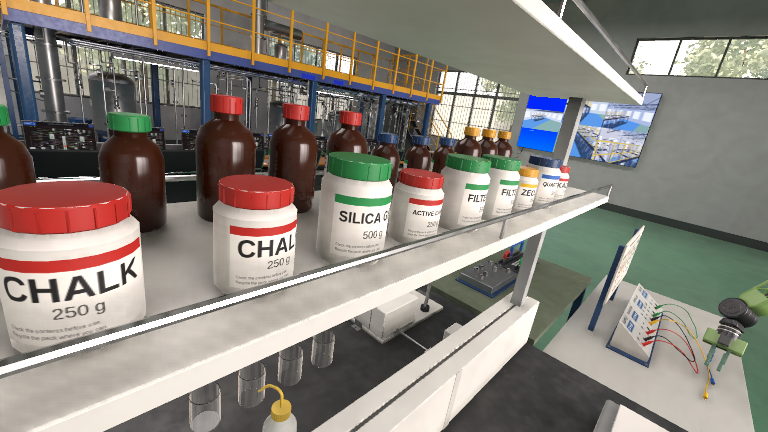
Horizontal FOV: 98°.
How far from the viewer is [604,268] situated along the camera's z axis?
4.716 metres

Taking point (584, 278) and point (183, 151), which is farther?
point (183, 151)

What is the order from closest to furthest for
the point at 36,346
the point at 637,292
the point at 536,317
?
the point at 36,346
the point at 536,317
the point at 637,292

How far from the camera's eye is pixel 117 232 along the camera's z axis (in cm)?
19.7

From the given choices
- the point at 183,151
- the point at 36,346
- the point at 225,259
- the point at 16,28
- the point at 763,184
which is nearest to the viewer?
the point at 36,346

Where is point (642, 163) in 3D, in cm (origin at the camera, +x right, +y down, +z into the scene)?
(625.7, -127.1, 818.5)

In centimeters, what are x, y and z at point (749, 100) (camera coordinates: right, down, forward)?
(743.5, -235.0, 687.9)

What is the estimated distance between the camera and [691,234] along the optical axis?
751.8 cm

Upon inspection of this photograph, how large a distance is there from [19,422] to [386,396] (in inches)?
28.25

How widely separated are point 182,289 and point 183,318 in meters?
0.099

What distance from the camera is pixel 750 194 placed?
703.2 centimetres

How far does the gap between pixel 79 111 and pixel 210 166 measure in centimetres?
936.3

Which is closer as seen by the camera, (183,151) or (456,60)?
(456,60)

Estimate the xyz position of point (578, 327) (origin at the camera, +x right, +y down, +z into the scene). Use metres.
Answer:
(0.938, 0.538, 1.632)

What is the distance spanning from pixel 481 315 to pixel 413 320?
30.9cm

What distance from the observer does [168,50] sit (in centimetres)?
469.6

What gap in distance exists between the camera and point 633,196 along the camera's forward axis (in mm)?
8387

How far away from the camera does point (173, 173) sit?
3131 millimetres

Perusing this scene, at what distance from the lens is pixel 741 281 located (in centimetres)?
501.5

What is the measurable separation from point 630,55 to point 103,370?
10694mm

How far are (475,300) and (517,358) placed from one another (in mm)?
394

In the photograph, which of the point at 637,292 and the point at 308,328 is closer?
the point at 308,328

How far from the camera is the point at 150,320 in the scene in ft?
0.587
